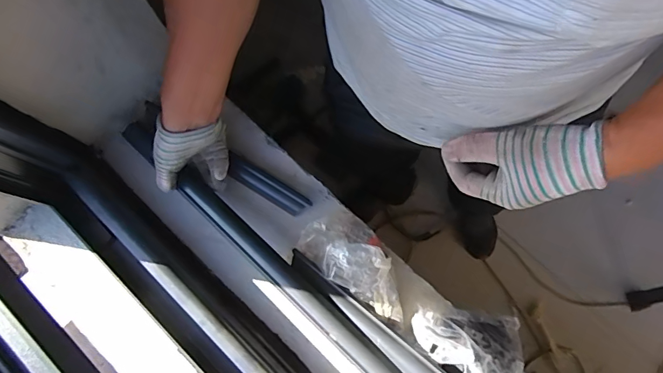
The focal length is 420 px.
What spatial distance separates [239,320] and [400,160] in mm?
930

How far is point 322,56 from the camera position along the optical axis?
1.525m

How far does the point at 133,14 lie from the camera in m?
0.539

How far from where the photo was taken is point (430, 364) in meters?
0.523

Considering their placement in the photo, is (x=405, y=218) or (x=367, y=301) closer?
(x=367, y=301)

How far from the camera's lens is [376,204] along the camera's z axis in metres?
1.366

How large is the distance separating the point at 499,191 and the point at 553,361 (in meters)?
1.089

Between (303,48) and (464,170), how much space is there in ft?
3.914

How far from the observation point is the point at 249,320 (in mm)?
589

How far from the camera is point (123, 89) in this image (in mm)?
613

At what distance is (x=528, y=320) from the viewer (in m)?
1.267

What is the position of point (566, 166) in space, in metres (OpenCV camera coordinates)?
(0.198, -0.017, 0.358)

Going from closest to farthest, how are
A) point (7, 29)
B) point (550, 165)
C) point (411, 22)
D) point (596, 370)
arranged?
point (411, 22) < point (550, 165) < point (7, 29) < point (596, 370)

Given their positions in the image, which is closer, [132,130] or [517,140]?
[517,140]

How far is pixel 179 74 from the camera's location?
0.467 m

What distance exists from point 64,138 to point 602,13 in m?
0.642

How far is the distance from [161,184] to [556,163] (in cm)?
46.8

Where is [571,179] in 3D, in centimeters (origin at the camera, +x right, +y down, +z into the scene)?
(20.4, -0.6, 36.2)

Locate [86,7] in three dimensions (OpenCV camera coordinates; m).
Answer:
(-0.284, -0.207, 0.492)

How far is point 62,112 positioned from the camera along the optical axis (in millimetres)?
569

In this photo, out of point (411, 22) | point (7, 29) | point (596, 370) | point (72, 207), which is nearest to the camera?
point (411, 22)

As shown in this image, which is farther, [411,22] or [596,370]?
[596,370]

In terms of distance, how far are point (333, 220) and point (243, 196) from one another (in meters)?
0.133
